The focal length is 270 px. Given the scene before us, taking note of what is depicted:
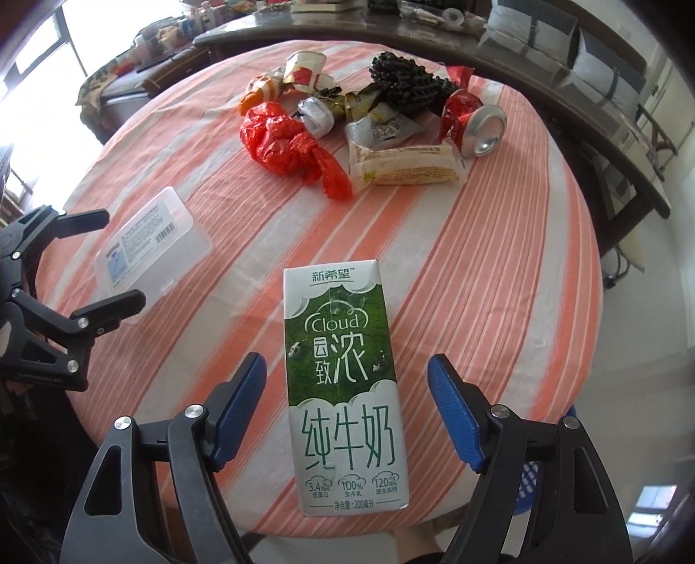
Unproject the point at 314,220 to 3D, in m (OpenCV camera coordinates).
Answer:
(-0.021, -0.046, 0.180)

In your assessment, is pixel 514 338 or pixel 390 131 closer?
pixel 514 338

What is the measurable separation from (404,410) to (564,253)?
0.183 meters

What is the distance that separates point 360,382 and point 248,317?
0.084m

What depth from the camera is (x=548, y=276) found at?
16.1cm

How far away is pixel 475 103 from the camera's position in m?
0.190

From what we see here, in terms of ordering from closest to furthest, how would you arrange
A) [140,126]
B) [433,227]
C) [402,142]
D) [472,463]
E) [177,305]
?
[472,463] < [177,305] < [433,227] < [402,142] < [140,126]

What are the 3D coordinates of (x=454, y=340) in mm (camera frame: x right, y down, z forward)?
(65, 32, 148)

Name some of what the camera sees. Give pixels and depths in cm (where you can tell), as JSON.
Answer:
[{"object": "black mesh", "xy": [400, 82]}, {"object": "crushed can", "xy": [482, 129], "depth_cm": 17.7}, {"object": "snack wrapper", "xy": [403, 162], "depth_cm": 17.3}, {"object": "box", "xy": [157, 242], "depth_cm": 13.7}]

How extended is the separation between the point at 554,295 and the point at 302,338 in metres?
0.179

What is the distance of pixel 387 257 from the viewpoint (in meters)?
0.170

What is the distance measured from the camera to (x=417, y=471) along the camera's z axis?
0.390 ft

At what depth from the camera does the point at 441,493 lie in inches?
4.46

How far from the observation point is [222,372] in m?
0.140

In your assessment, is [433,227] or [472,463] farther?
[433,227]

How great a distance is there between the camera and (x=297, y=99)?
24.5cm

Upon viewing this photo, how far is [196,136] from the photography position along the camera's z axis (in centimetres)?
22.4

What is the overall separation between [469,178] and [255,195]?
0.179 m
